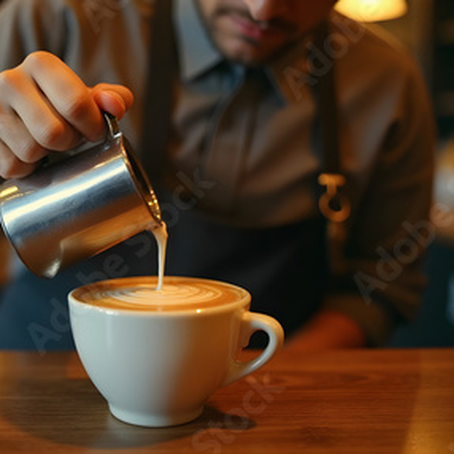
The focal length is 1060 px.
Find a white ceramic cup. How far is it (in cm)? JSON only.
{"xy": [165, 348], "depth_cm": 65.0}
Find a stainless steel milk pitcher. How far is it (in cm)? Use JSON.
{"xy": [78, 205], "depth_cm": 70.4}
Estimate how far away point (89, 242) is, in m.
0.714
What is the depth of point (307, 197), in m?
1.029
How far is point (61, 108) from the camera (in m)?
0.677
